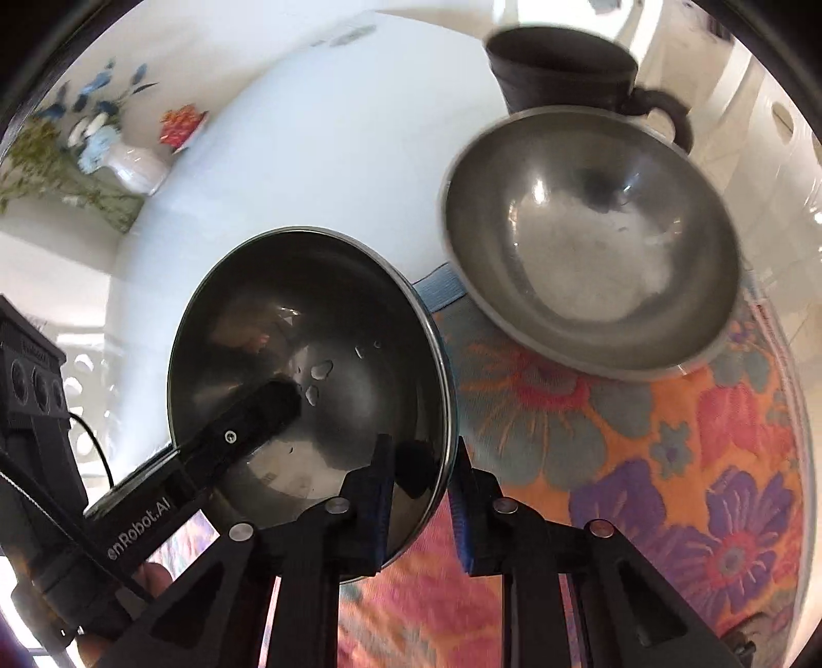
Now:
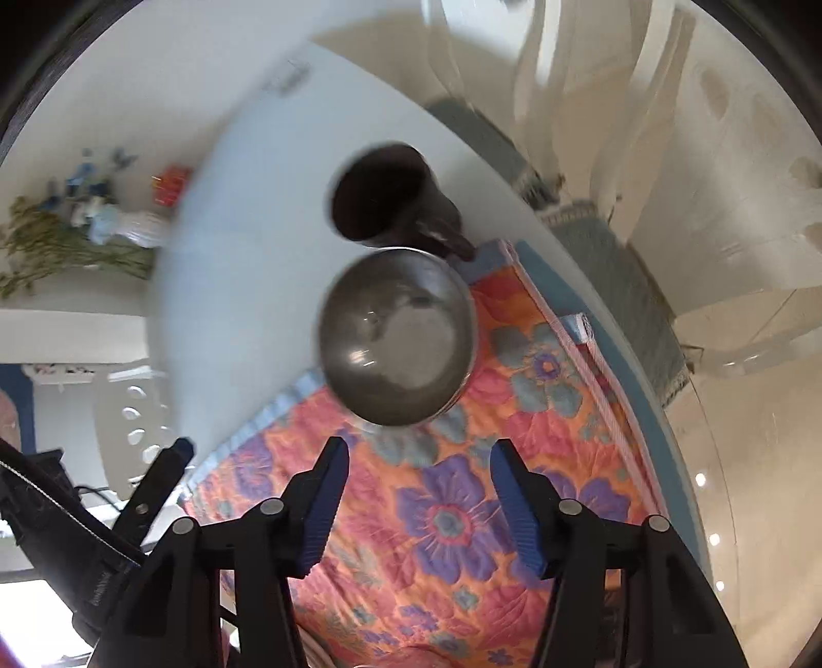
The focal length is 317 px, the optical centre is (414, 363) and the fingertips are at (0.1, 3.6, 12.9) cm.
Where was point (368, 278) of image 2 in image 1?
[548, 129]
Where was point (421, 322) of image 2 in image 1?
[608, 225]
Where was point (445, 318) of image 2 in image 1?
[649, 241]
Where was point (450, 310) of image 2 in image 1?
[664, 231]
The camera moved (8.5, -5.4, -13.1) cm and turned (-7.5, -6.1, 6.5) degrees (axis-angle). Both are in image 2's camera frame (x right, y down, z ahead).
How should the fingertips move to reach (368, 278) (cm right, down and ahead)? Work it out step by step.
Match in image 1: (548, 129)
Lens distortion: too large to triangulate
Estimated depth ≈ 21.2 cm
Right of the camera ≈ -3.2 cm
Down from the camera ≈ -5.8 cm
From the fingertips = (right, down, depth) − fingertips = (-3.2, -5.8, 21.2) − (0.1, 3.6, 12.9) = (-3.3, -9.4, 8.3) cm
Between the fingers? no
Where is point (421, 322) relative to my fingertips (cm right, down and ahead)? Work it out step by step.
Match in image 1: (608, 225)
Lens distortion: too large to triangulate
Estimated depth ≈ 22.4 cm
Right of the camera = (x − centre x) × depth ÷ focal length = (421 − 414) × 22.4 ÷ 317 = 0.5 cm
Down from the camera = (y − centre y) × depth ÷ focal length = (322 − 363) × 22.4 ÷ 317 = -2.9 cm
From the fingertips = (right, down, depth) − fingertips = (0.5, -2.9, 22.4) − (0.1, 3.6, 12.9) = (0.4, -6.5, 9.5) cm
Between the fingers? no
